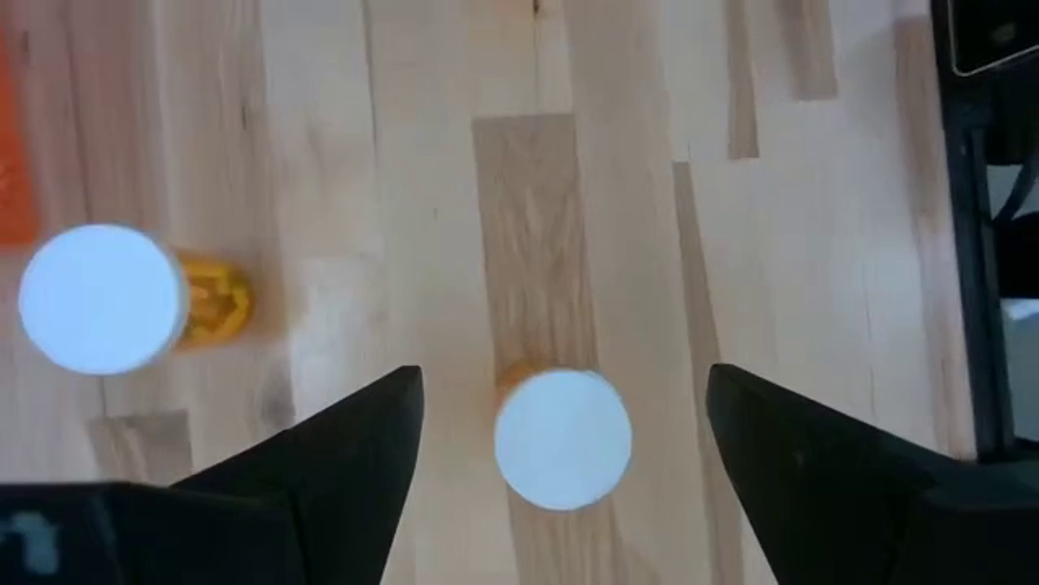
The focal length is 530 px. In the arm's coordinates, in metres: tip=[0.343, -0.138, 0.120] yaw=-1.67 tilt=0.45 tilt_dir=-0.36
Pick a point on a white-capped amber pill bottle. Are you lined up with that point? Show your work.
White-capped amber pill bottle: pixel (562, 437)
Going straight down, the gripper lands at: (532, 372)
Gap right in the picture ≈ 0.010 m
Gap up in the picture ≈ -0.021 m
Picture right, in the arm's axes = (cos(yaw), sin(yaw)) = (cos(-1.67), sin(-1.67)) = (-0.099, -0.995)
Picture up, in the arm's axes = (-sin(yaw), cos(yaw)) = (0.995, -0.099)
Move = gap right × picture right + gap up × picture up = 0.010 × (-0.099, -0.995) + (-0.021) × (0.995, -0.099) = (-0.022, -0.008) m
Goal = tip + move = (0.343, -0.138) + (-0.022, -0.008) = (0.321, -0.146) m
Length of the move = √((-0.022)² + (-0.008)²) = 0.023 m
Lined up (within 0.02 m)? 0.023 ≥ 0.02, so no
